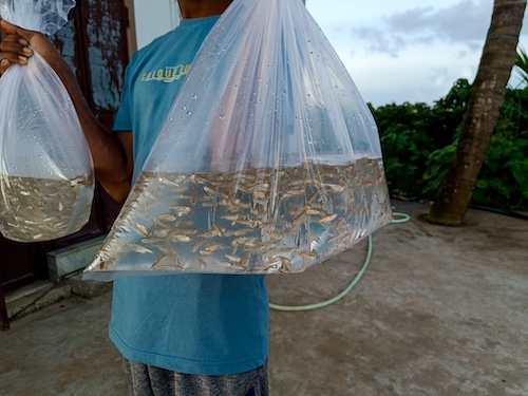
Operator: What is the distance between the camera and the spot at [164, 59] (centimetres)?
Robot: 101.3 cm
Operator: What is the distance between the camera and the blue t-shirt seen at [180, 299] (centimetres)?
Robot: 97.5 cm
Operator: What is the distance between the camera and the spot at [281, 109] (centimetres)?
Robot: 87.3 cm
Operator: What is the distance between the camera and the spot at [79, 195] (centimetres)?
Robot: 97.1 cm
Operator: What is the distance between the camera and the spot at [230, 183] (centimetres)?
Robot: 83.5 cm
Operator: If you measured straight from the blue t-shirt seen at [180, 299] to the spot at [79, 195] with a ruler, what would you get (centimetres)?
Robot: 27.2 cm
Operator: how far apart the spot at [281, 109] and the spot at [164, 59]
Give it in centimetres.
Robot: 29.2 cm
